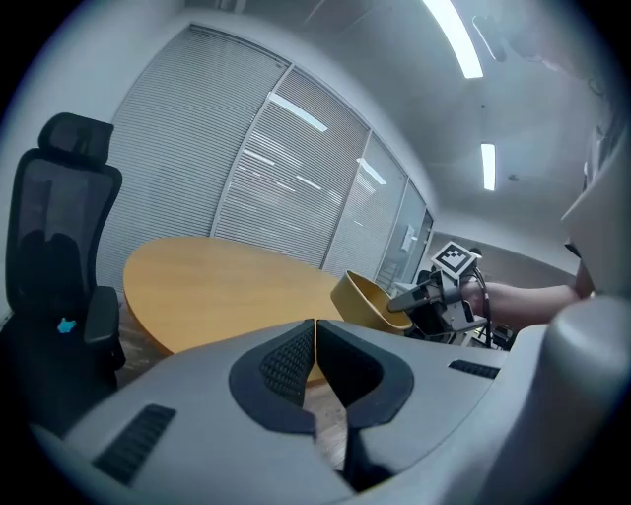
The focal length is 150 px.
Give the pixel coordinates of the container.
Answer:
(368, 301)

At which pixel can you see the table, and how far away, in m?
[218,286], 0.419 m

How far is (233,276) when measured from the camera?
52.9cm

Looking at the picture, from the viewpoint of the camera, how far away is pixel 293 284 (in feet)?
2.252

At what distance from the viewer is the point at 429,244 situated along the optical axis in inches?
158.75

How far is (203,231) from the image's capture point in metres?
1.030

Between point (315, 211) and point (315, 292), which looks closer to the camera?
point (315, 292)

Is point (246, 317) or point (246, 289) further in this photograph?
point (246, 289)

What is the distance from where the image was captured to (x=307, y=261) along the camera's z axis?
5.642ft

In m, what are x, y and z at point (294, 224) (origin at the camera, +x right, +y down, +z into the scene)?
(-0.229, -0.283, 1.505)

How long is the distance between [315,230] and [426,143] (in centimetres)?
296.9

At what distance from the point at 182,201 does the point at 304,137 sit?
4.122ft

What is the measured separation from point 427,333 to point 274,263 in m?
0.835

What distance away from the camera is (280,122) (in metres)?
1.118

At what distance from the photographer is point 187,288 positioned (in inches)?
13.10

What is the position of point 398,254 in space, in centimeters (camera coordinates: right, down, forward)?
(180.0, 6.9, 301.3)

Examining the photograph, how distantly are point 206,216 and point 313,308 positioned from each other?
111.0 centimetres

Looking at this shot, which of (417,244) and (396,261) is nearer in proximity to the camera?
(396,261)

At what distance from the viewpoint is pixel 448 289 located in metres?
0.205
